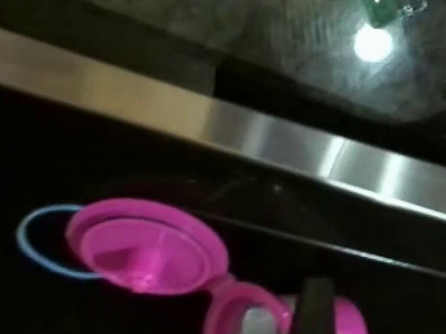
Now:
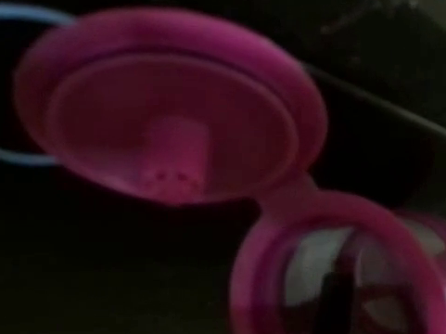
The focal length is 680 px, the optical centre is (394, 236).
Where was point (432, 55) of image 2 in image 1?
[288, 202]
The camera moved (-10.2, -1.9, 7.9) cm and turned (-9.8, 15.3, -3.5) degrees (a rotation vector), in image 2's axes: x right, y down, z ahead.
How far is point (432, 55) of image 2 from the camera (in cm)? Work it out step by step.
In image 1: (288, 202)
Lens distortion: small
With the camera's turn undone = (288, 202) rotated by (9.8, -15.3, 3.5) degrees = (90, 61)
Shift in x = 90 - 432 = -342 px
Pixels from centre = 90 - 394 = -304 px
Depth = (focal length * move right - pixels from centre * move ahead) / shift = (680 * (-10.2) - (-304) * 7.9) / (-342) = (-6936 - (-2401.6)) / (-342) = -4534.4 / (-342) = 13.3 cm
